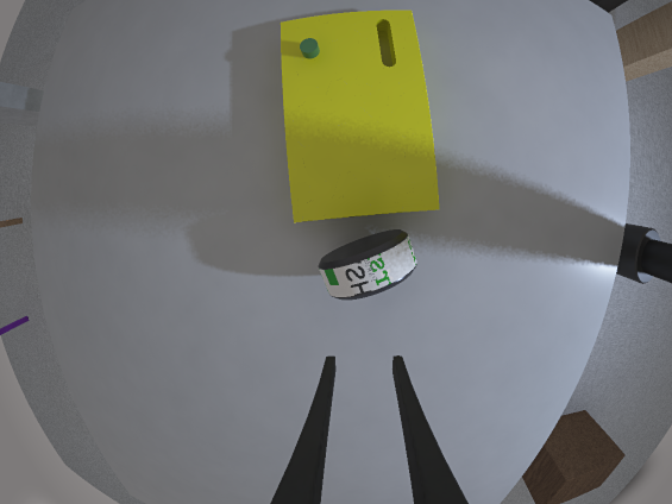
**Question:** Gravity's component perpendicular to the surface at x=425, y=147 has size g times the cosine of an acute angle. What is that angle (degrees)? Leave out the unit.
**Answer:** 0

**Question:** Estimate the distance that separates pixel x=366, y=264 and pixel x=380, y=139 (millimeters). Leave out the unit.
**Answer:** 117

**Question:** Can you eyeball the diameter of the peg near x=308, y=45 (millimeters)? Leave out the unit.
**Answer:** 17

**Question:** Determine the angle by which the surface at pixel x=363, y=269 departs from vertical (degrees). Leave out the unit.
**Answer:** 87

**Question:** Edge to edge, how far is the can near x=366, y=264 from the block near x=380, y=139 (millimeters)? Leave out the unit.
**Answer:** 15

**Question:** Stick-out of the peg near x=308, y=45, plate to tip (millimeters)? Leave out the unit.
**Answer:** 13

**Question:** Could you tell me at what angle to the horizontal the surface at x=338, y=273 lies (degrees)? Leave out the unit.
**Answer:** 33

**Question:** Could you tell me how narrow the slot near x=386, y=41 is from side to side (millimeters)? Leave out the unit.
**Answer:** 14

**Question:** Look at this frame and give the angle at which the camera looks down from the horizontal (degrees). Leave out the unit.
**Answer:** 78

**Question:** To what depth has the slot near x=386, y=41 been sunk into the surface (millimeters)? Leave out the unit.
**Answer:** 24

